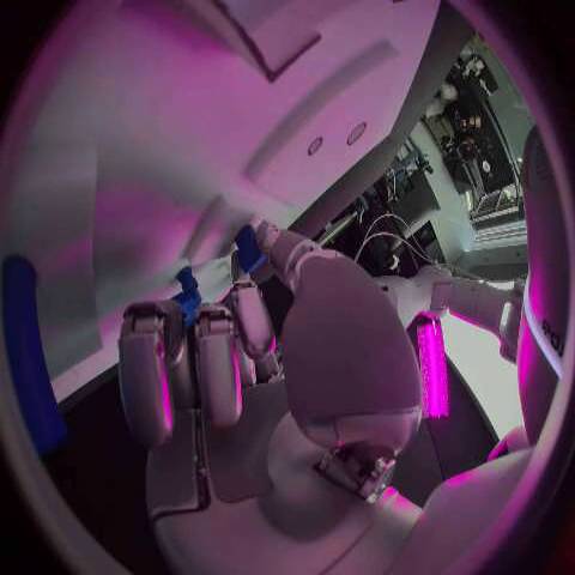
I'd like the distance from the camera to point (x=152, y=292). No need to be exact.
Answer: 10 cm.
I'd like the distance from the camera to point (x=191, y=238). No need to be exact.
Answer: 10 cm.
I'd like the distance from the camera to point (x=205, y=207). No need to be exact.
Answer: 8 cm.
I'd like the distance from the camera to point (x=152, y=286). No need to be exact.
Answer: 10 cm.
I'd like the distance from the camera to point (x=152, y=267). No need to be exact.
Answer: 8 cm.
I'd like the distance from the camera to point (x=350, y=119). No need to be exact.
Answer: 8 cm.
